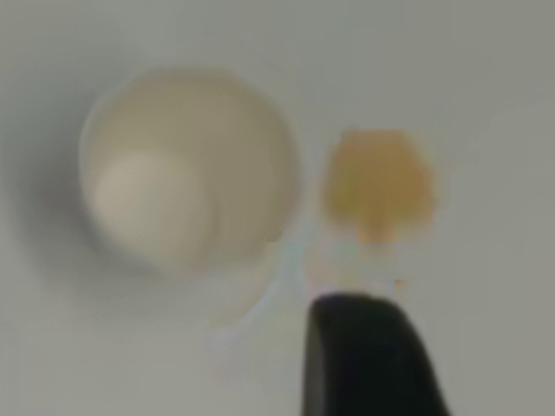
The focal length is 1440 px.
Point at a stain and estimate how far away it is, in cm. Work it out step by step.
Position in the image: (377, 189)
Opposite edges: (379, 130), (379, 247)
Size in pixels = 247 - 130 = 117 px
Actual size ~ 5.9 cm
Distance = focal length * actual size / size in pixels = 1440 * 5.9 / 117 = 72.6 cm
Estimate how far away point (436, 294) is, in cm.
67.6
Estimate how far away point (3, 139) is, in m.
0.67
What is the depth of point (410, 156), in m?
0.70
